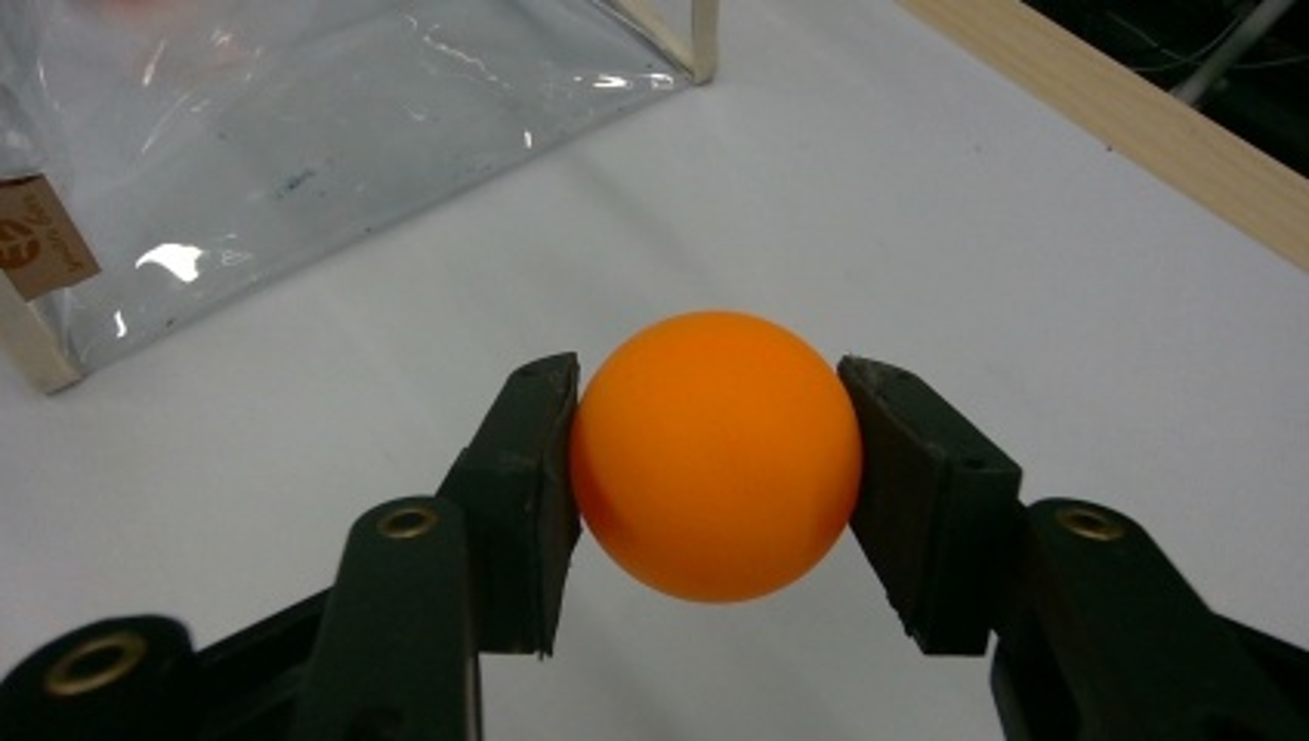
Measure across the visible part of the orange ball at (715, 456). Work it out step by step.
True size ≈ 3.4 cm
Edge pixels: (572, 456), (859, 456)
Apparent size = 859 − 572 = 287 px
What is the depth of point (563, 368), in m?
0.092
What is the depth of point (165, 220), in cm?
21.7
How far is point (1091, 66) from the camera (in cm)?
33.9
